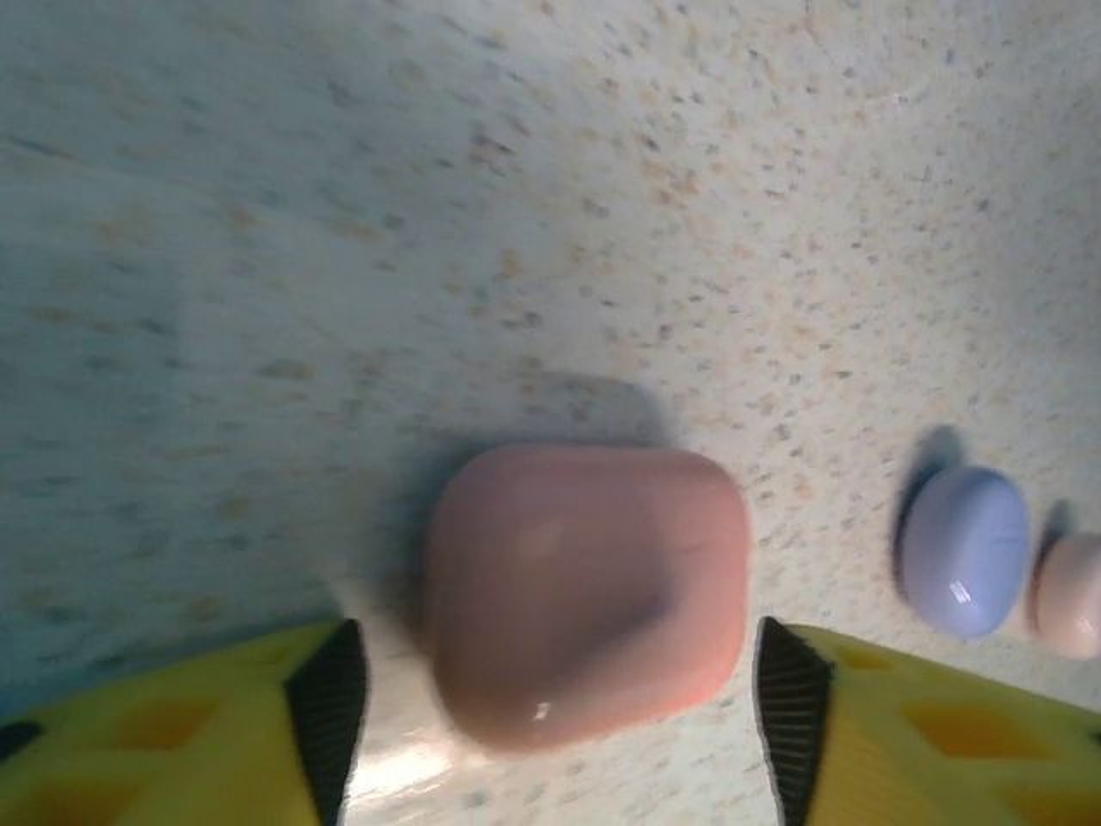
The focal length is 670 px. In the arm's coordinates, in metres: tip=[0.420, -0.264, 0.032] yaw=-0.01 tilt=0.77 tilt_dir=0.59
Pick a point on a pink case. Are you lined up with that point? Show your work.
Pink case: at (584, 585)
Spot straight below the gripper: (559, 658)
Offset right in the image: about 0.004 m
Offset up in the image: about 0.010 m
Image right, in the arm's axes = (cos(yaw), sin(yaw)) = (cos(-0.01), sin(-0.01)) = (1.000, -0.010)
Image up, in the arm's axes = (-sin(yaw), cos(yaw)) = (0.010, 1.000)
Move = offset right * image right + offset up * image up = 0.004 * (1.000, -0.010) + 0.010 * (0.010, 1.000) = (0.004, 0.010) m
Target = tip + move = (0.420, -0.264) + (0.004, 0.010) = (0.424, -0.254) m
Length of the move = sqrt(0.004^2 + 0.010^2) = 0.011 m
Lined up (within 0.02 m)? 0.011 < 0.02, so yes
